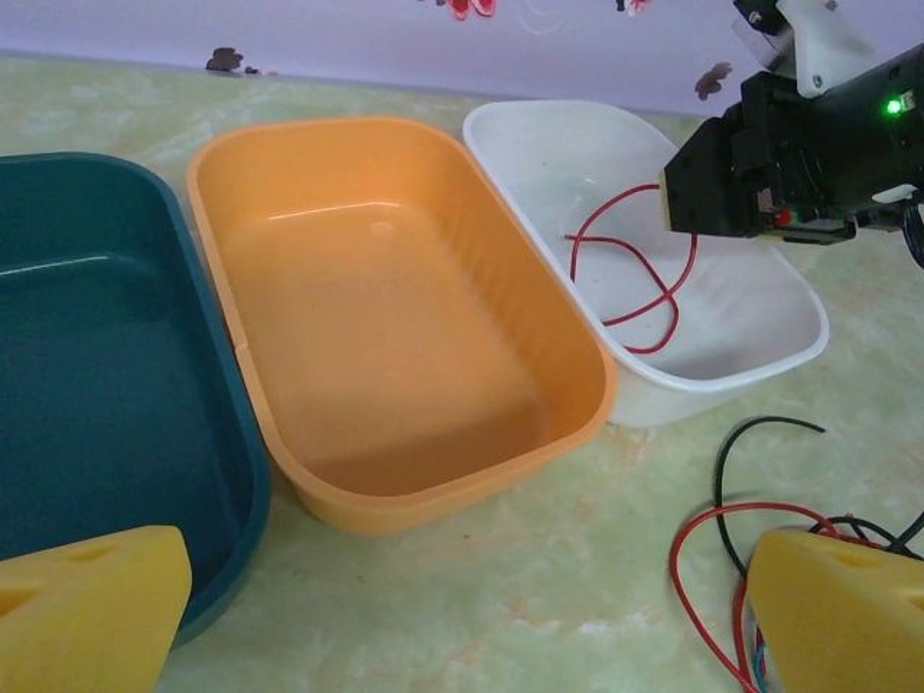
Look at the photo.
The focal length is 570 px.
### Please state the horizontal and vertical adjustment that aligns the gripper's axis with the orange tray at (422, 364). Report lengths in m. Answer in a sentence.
Go 0.028m to the left and 0.094m down.

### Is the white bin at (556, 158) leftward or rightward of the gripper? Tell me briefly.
From what I can see, right.

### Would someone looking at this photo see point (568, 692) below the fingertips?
Yes.

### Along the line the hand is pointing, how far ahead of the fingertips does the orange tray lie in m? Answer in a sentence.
The orange tray is 0.208m ahead.

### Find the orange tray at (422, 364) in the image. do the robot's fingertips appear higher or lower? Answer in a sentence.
The robot's fingertips are lower in the image.

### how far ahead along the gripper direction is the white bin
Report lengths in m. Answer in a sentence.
The white bin is 0.388m ahead.

